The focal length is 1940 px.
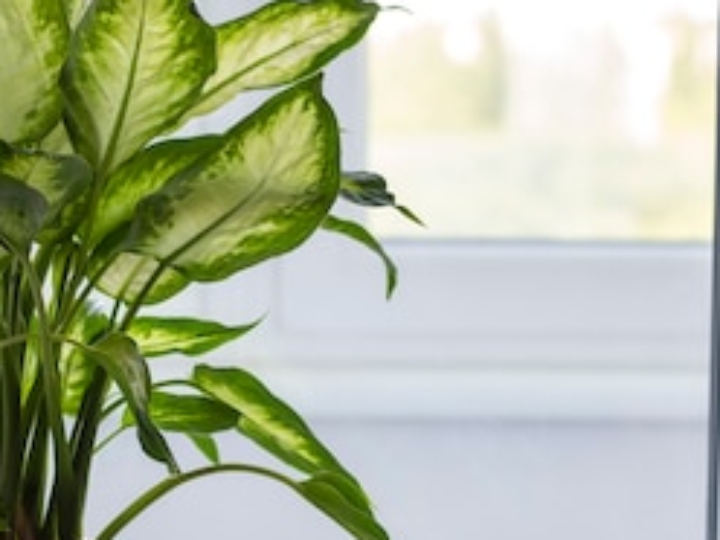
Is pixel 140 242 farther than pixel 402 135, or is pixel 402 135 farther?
pixel 402 135

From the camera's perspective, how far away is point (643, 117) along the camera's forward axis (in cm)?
135

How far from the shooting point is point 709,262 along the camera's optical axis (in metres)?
1.35

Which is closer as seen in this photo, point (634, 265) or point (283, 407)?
point (283, 407)

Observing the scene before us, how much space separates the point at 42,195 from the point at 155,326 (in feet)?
0.70

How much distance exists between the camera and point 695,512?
136cm

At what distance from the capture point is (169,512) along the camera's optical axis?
52.4 inches

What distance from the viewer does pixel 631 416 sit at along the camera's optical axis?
4.45 ft

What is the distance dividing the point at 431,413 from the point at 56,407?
32 cm

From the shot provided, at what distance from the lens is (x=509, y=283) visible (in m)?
1.34

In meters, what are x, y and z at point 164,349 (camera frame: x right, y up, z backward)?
(-0.12, -0.05, -1.20)

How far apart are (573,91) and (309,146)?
0.34 metres

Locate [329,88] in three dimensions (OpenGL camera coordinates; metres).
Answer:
(-0.02, 0.12, -1.33)

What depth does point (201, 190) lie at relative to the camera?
1.07m

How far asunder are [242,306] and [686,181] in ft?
1.05

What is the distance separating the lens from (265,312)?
4.35ft

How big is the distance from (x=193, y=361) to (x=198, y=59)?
319 millimetres

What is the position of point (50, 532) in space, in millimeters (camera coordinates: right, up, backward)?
(-181, -154, -1128)

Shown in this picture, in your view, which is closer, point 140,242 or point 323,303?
point 140,242

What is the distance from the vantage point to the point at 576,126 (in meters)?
1.35

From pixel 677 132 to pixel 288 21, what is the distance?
0.35 metres
